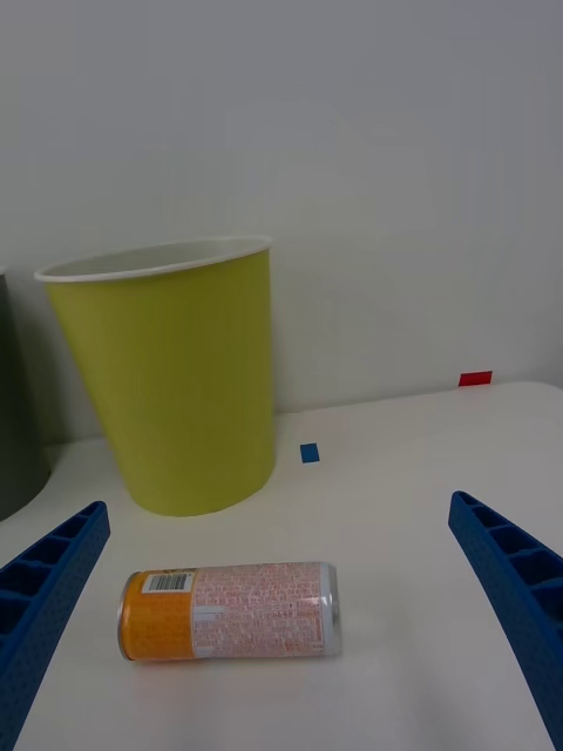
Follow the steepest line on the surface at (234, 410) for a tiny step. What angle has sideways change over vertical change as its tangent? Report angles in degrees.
7
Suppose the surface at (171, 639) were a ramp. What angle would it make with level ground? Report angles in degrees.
73
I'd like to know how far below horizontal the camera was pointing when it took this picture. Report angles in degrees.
22
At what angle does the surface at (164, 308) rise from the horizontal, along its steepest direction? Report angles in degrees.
81
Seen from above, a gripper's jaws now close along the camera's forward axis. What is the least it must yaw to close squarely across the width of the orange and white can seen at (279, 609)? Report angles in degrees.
1
